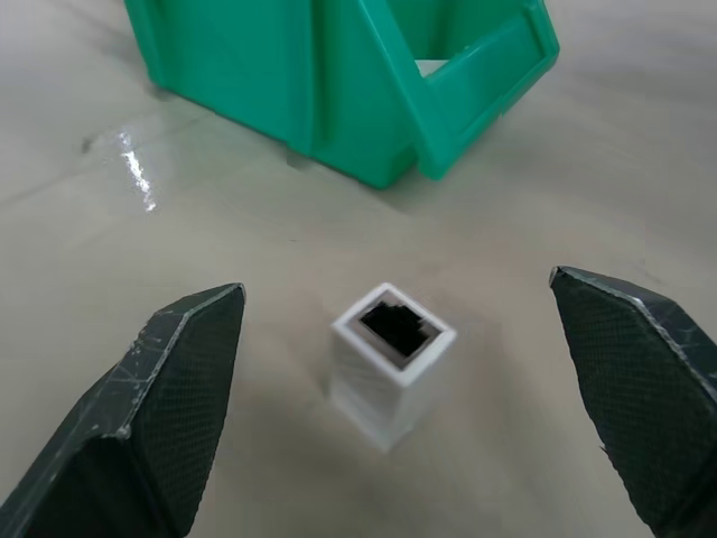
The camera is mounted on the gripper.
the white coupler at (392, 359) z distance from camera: 9.1 cm.
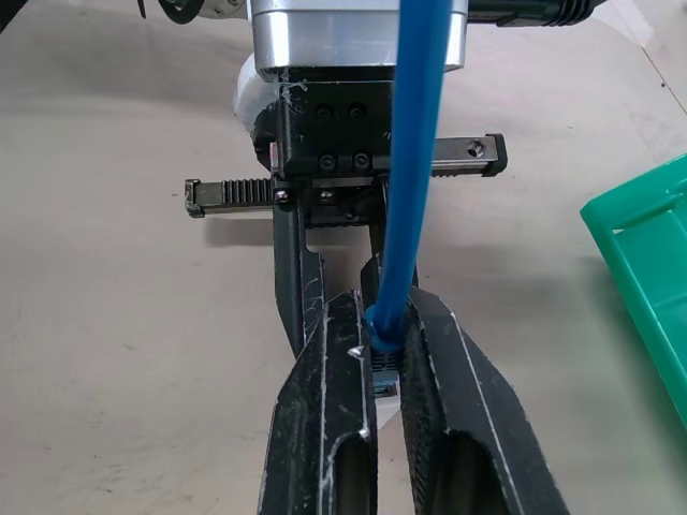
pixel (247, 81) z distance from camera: 12.0 cm.
